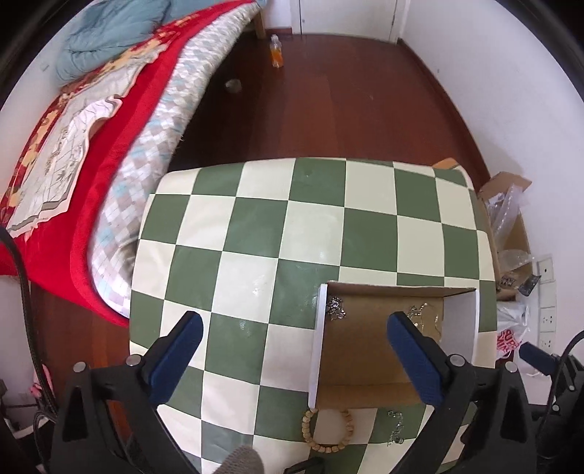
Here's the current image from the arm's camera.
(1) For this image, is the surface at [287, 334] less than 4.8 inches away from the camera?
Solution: no
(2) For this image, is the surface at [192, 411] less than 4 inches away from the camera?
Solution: no
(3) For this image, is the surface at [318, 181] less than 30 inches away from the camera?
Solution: yes
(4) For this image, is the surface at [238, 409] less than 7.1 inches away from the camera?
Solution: no
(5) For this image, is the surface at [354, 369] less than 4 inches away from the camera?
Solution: no
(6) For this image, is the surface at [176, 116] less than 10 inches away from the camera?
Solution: no
